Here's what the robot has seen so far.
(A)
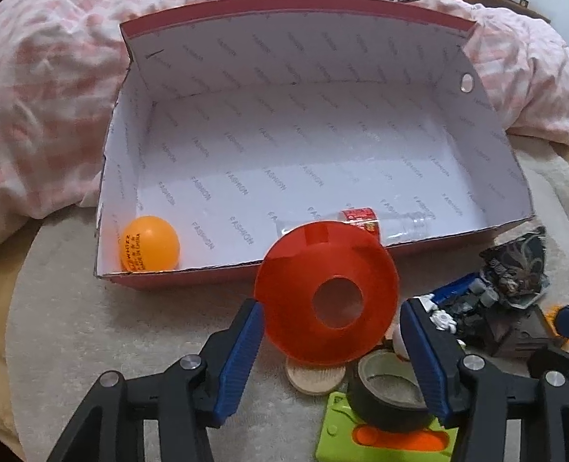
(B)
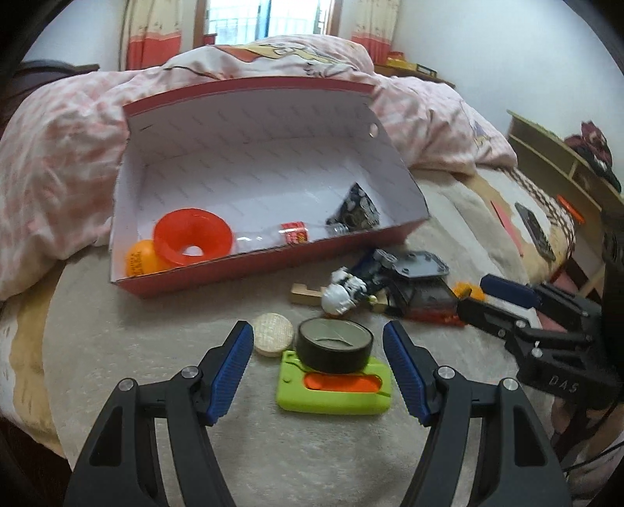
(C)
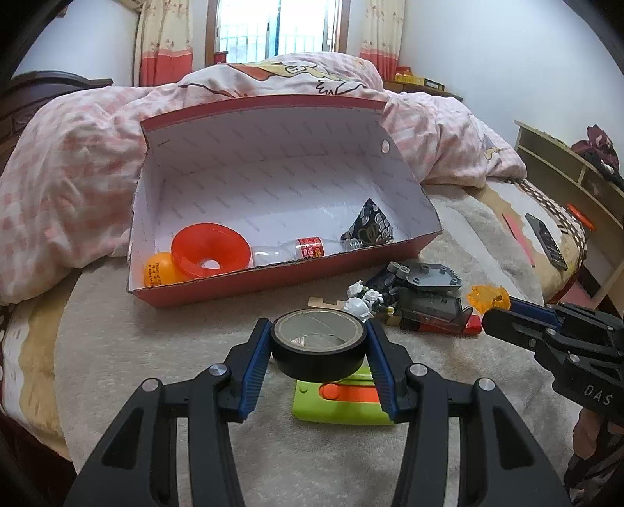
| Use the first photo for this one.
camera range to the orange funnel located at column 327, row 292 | 125 mm |
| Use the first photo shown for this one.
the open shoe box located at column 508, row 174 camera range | 171 mm |
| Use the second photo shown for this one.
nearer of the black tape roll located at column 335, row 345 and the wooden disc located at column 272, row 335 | the black tape roll |
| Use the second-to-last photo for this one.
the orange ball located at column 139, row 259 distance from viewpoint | 146 mm |
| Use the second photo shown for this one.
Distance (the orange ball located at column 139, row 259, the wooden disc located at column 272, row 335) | 118 mm |
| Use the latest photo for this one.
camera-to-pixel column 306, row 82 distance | 271 mm |
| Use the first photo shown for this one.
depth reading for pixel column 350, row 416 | 116 mm |
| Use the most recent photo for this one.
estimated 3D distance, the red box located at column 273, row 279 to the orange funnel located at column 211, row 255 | 70 mm |
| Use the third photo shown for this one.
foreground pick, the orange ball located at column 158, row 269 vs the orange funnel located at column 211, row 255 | the orange ball |
